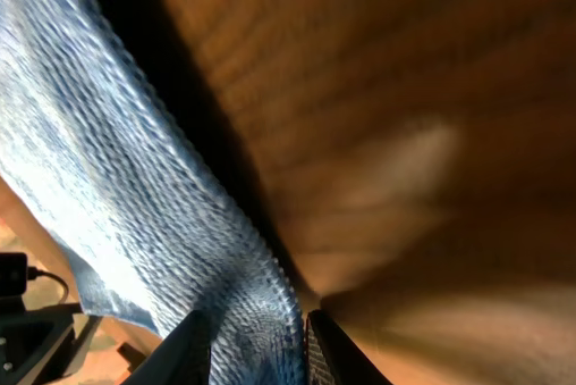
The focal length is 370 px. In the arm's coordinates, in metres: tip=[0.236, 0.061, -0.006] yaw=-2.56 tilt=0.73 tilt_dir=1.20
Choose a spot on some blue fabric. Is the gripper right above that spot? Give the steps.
Blue fabric: at (24, 64)
Where the gripper would land: (261, 329)
Gap right in the image ≈ -0.095 m
Gap up in the image ≈ 0.041 m
Image right, in the arm's axes = (cos(yaw), sin(yaw)) = (cos(-2.56), sin(-2.56)) = (-0.836, -0.549)
Image up, in the arm's axes = (-sin(yaw), cos(yaw)) = (0.549, -0.836)
Move = gap right × image right + gap up × image up = -0.095 × (-0.836, -0.549) + 0.041 × (0.549, -0.836) = (0.102, 0.018) m
Goal = tip + move = (0.236, 0.061) + (0.102, 0.018) = (0.338, 0.079) m
Distance to move = √(0.102² + 0.018²) = 0.104 m
Lined up (within 0.02 m)? 0.104 ≥ 0.02, so no
